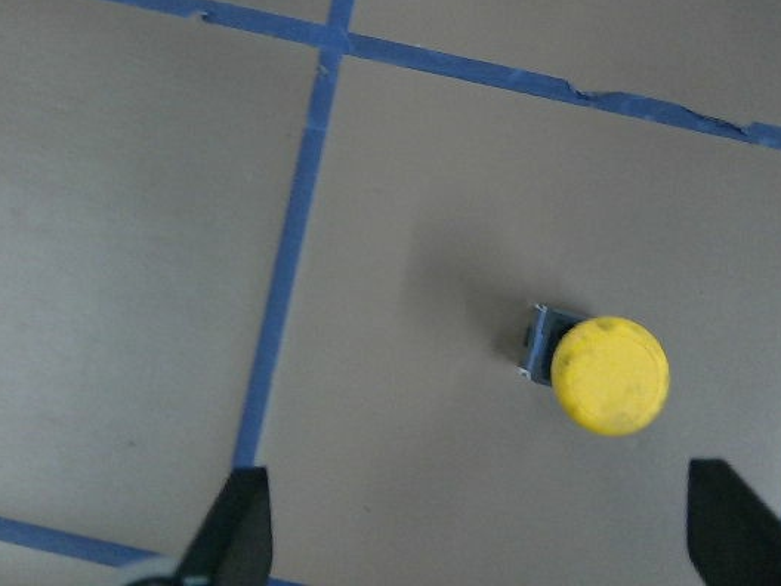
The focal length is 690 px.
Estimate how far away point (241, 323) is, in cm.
30.1
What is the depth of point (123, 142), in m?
0.300
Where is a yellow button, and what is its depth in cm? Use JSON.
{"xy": [608, 363], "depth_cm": 21.6}
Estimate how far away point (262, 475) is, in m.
0.142
